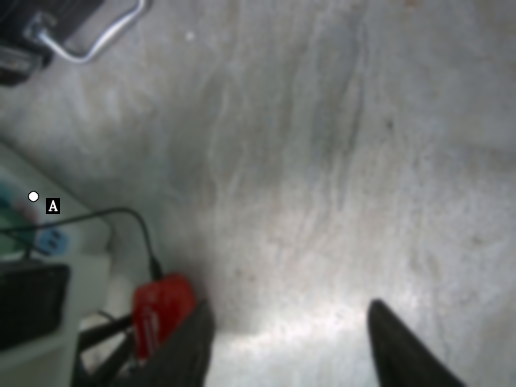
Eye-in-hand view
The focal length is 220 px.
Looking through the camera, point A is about 22.0 cm away.
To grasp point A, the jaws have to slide left.
